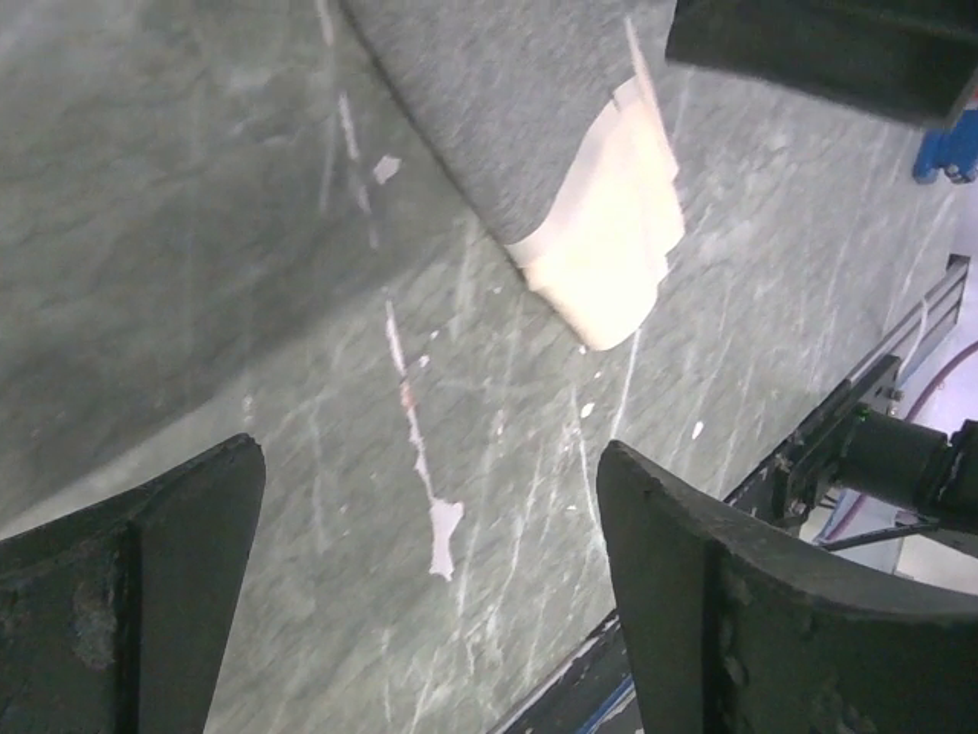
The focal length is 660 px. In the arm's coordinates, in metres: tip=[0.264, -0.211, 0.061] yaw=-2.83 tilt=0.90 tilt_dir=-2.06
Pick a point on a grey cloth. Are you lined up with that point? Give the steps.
Grey cloth: pixel (501, 69)
Spot straight below the gripper: (311, 390)
Gap right in the image ≈ 0.056 m
Gap up in the image ≈ 0.086 m
Image right, in the arm's axes = (cos(yaw), sin(yaw)) = (cos(-2.83), sin(-2.83)) = (-0.952, -0.307)
Image up, in the arm's axes = (-sin(yaw), cos(yaw)) = (0.307, -0.952)
Move = gap right · image right + gap up · image up = 0.056 · (-0.952, -0.307) + 0.086 · (0.307, -0.952) = (-0.027, -0.099) m
Goal = tip + move = (0.264, -0.211) + (-0.027, -0.099) = (0.237, -0.310) m
Distance to move = √((-0.027)² + (-0.099)²) = 0.103 m
Lined up (within 0.02 m)? 0.103 ≥ 0.02, so no
